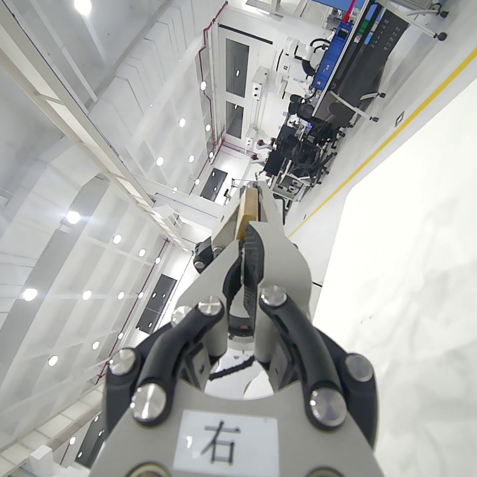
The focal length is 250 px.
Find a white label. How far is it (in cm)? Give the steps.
Position in the image: (215, 443)
Edge pixels: (178, 439), (278, 450)
Size in pixels = √((278 − 178)² + (450 − 439)²) = 101 px
True size ≈ 2.2 cm
Distance from the camera = focal length × true size / size in pixels = 250 × 2.2 / 101 = 5.4 cm
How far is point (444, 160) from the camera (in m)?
0.328
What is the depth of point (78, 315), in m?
4.535
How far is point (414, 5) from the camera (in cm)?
203.6
